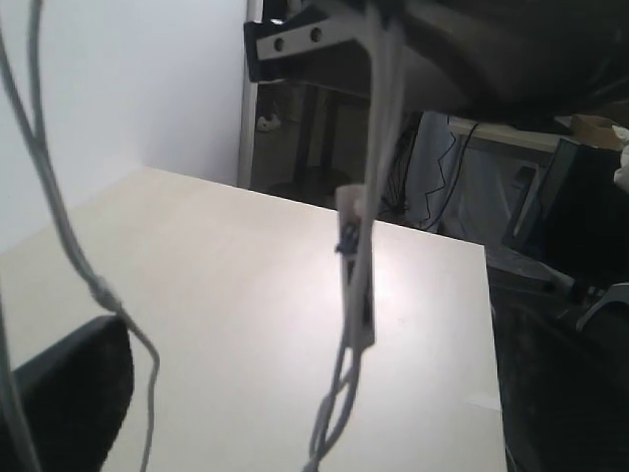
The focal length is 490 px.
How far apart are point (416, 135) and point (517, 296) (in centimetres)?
95.4

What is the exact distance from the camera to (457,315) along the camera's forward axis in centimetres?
73.4

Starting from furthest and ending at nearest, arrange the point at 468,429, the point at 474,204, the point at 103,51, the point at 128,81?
the point at 474,204
the point at 128,81
the point at 103,51
the point at 468,429

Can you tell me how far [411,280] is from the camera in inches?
31.49

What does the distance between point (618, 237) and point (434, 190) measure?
2.325ft

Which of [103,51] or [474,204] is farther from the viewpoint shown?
[474,204]

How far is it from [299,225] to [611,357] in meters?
0.823

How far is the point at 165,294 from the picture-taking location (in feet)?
2.283

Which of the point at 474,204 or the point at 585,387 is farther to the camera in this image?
the point at 474,204

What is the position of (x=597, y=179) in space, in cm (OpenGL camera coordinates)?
(79.0, 16.0, -139.7)

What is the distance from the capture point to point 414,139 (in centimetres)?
255.6

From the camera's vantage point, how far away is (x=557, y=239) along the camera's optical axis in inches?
61.65

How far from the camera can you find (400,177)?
2658mm

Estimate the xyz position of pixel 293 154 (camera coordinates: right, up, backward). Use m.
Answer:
(-0.131, 0.520, -3.111)

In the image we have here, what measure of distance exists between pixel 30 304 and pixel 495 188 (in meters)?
1.977

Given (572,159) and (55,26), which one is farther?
(572,159)

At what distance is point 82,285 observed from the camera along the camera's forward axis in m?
0.691

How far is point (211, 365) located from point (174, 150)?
68.3 cm

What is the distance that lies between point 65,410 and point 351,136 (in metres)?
3.398

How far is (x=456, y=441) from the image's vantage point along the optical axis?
0.544 m

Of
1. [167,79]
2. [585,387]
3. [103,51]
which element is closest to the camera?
[585,387]

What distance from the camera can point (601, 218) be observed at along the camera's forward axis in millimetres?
1449

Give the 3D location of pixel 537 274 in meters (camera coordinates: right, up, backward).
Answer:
(0.957, -0.165, -2.161)
